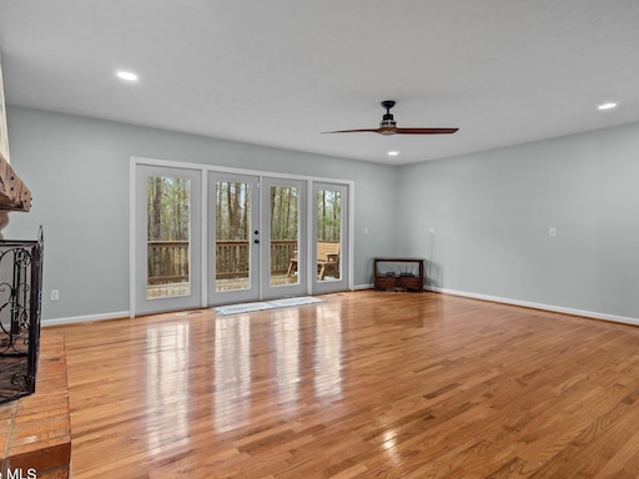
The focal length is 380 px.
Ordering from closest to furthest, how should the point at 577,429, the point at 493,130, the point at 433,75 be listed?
the point at 577,429 < the point at 433,75 < the point at 493,130

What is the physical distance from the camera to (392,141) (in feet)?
18.2

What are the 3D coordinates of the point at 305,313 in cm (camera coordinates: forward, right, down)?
(518, -19, 100)

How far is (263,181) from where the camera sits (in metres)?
6.01

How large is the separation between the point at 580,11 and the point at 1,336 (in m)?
4.36

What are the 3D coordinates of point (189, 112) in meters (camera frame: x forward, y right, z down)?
(4.35, -1.48, -1.44)

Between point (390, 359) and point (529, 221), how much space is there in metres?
3.64

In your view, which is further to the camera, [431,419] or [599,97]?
[599,97]

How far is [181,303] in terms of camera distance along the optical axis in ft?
17.3

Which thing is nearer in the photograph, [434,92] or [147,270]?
[434,92]

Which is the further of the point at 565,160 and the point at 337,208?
the point at 337,208

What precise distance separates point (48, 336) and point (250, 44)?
8.30 feet

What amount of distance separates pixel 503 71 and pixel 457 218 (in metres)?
3.73

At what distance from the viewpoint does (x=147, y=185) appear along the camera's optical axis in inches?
196

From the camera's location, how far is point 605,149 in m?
4.82

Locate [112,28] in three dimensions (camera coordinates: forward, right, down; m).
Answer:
(2.54, -1.38, -1.41)

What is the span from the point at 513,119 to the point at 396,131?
1751 millimetres

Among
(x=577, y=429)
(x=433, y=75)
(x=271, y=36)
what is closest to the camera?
(x=577, y=429)

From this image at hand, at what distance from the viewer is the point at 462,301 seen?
241 inches

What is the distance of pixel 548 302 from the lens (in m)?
5.43

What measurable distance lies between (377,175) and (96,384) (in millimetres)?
5854

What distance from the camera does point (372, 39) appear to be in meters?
2.67

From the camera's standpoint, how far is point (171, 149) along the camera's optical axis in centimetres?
513
